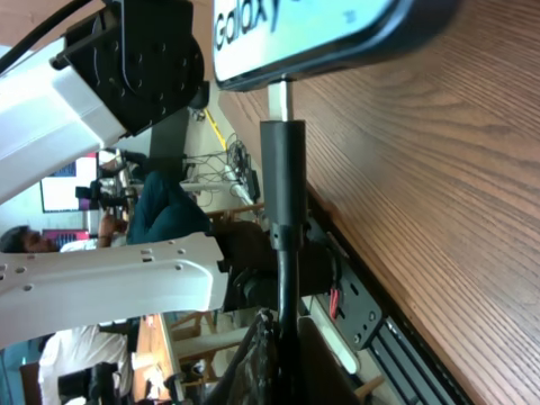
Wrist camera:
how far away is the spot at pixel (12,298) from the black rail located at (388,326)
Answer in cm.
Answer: Around 32.9 centimetres.
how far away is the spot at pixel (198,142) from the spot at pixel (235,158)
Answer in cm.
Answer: Around 101.2 centimetres.
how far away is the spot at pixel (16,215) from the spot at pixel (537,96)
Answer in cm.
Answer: Around 355.7 centimetres.
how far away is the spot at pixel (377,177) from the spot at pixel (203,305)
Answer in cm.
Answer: Around 22.7 centimetres.
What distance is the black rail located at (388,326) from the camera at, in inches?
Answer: Around 14.6 inches.
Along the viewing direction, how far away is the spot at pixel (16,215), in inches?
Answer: Around 119.2 inches.
